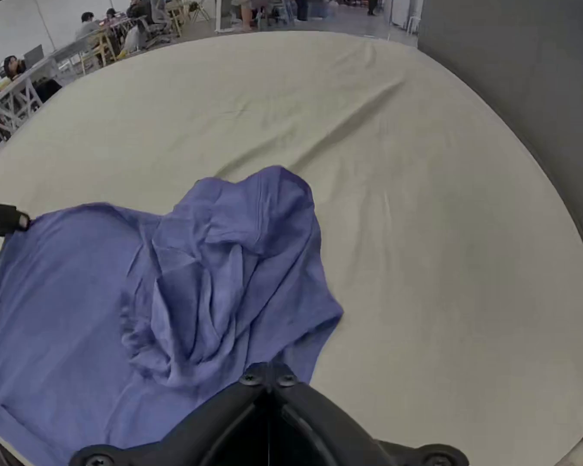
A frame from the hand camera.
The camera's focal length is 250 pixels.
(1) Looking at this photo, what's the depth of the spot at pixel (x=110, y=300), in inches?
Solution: 7.9 in
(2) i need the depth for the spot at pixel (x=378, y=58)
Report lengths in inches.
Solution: 25.4 in
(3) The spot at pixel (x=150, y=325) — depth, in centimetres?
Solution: 18.5 cm
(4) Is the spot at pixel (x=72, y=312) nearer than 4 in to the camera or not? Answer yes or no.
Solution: no
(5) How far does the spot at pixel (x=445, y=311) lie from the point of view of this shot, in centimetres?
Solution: 20.8 cm
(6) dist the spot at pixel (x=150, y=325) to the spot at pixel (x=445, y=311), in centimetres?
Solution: 28.3 cm
